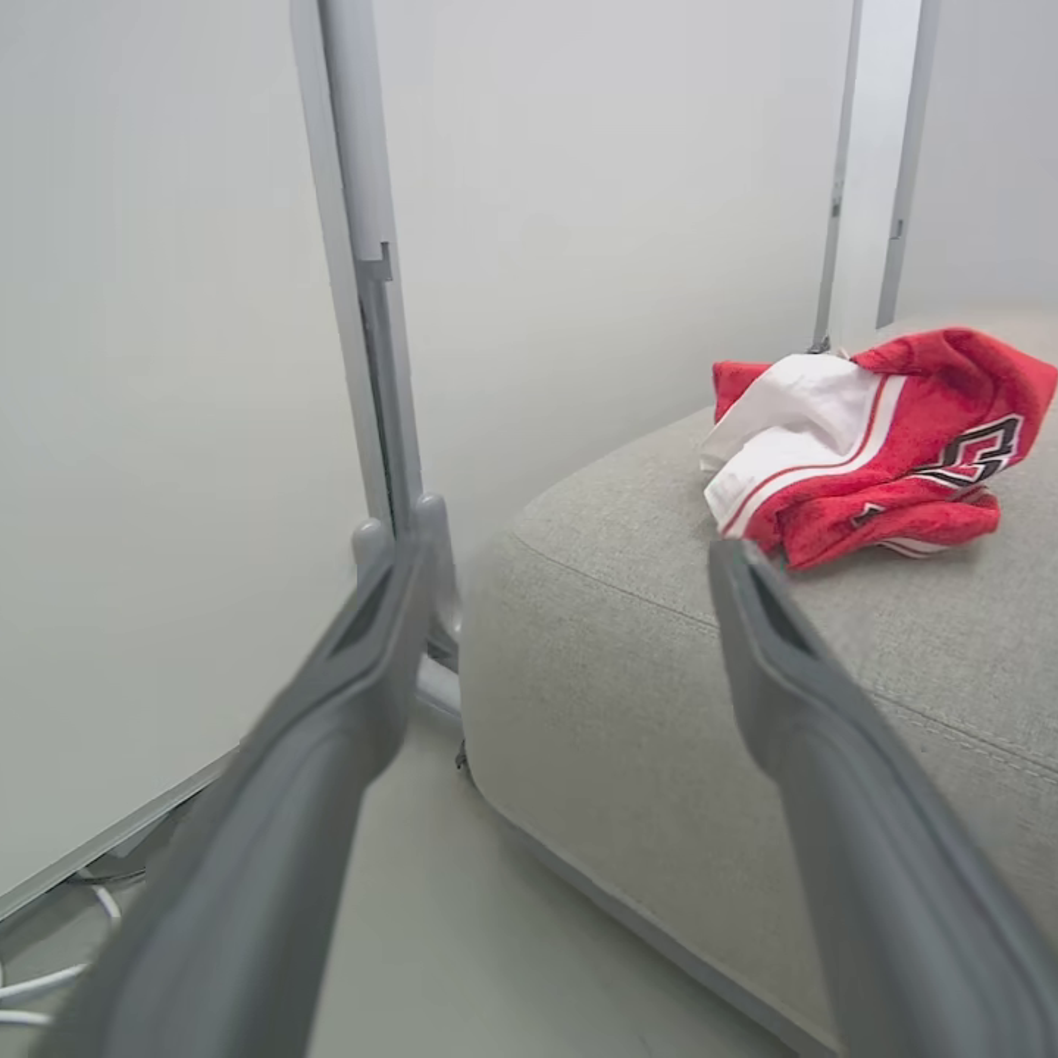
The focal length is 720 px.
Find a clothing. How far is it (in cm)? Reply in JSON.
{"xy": [857, 445], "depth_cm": 41.3}
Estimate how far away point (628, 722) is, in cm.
42.0
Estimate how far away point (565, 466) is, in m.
0.965
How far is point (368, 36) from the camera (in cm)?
59.4
